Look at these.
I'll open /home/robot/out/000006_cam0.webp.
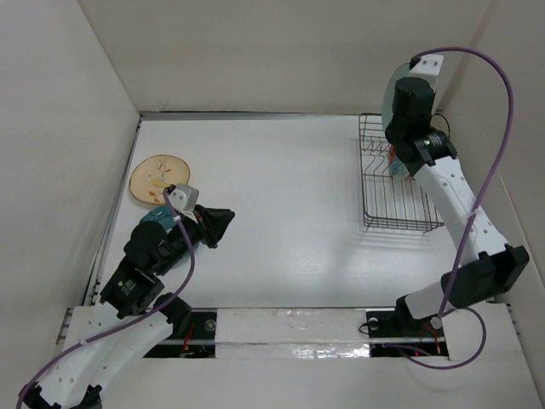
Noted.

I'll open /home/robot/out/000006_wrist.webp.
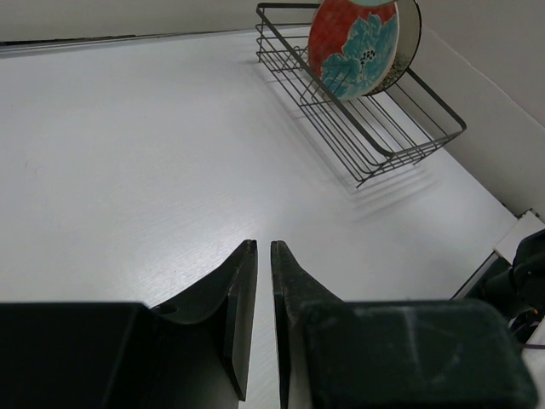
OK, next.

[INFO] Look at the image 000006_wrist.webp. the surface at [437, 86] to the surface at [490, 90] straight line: 11 centimeters
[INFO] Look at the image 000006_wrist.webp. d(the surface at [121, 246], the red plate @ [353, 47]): 55 centimeters
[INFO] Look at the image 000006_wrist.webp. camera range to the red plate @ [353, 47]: 64 centimeters
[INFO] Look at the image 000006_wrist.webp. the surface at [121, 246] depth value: 41 centimeters
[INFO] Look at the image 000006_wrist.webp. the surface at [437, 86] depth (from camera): 78 centimeters
